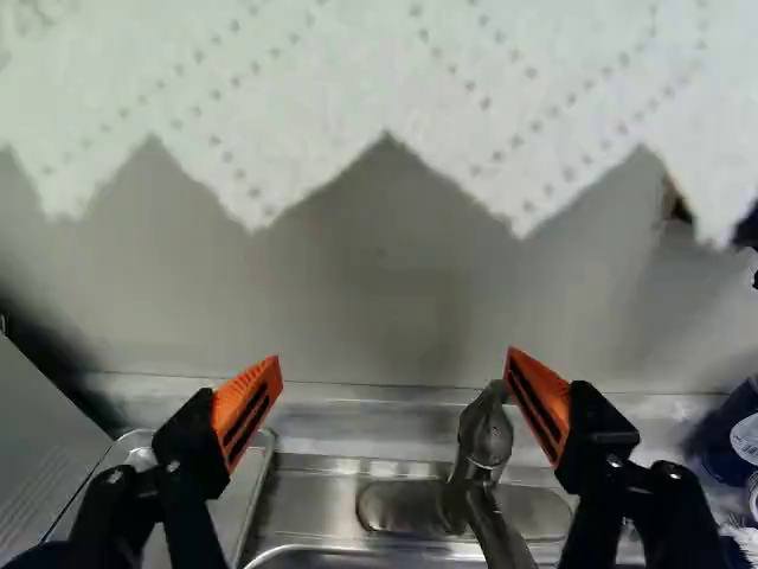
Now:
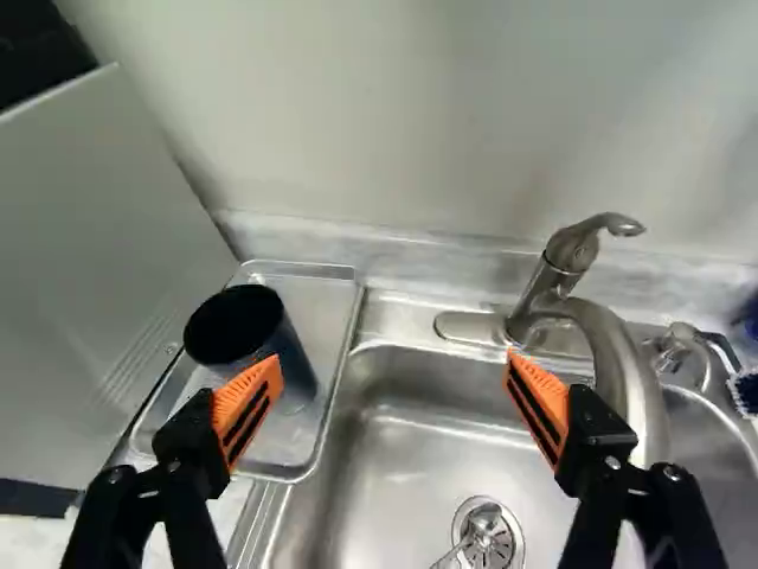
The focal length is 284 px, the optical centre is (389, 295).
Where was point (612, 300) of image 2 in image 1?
hidden
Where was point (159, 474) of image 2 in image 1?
on the gripper
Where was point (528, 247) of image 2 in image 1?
[456, 396]
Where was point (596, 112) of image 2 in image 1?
[488, 277]
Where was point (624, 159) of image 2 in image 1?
[529, 314]
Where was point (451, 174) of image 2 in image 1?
[355, 333]
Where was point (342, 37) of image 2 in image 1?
[206, 219]
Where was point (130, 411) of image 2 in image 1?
out of view
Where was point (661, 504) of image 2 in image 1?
on the gripper
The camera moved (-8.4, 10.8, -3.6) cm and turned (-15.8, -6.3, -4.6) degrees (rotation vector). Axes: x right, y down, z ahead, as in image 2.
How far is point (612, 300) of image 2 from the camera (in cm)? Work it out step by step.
Match in image 1: hidden, so can't triangulate
Depth ≈ 44.3 cm
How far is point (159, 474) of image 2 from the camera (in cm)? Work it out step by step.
Match in image 1: it moves with the camera, so can't triangulate
Depth ≈ 10.0 cm
